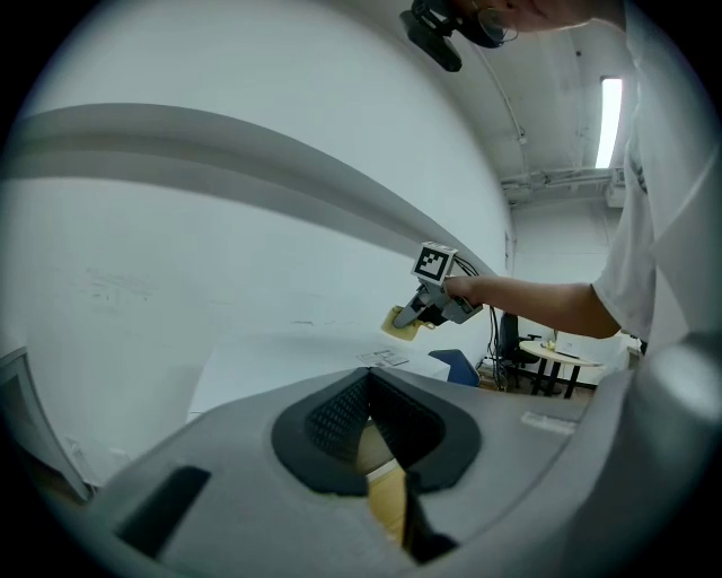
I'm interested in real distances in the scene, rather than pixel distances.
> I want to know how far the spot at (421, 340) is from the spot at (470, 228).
84.2 cm
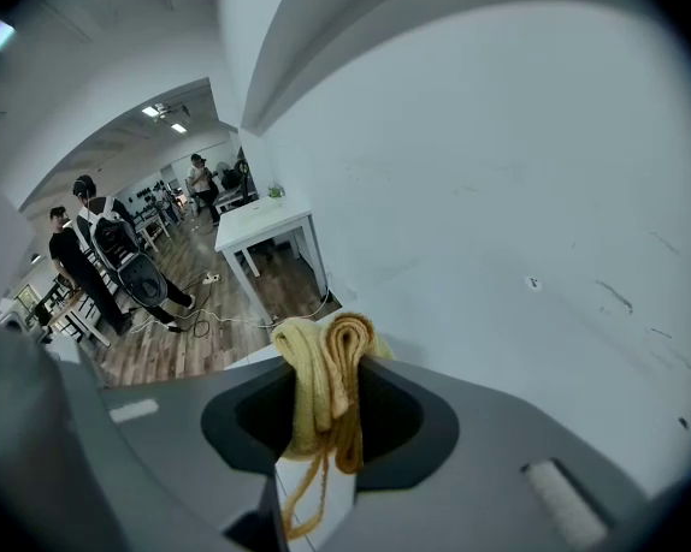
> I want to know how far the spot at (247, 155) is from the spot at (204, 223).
361.7 cm
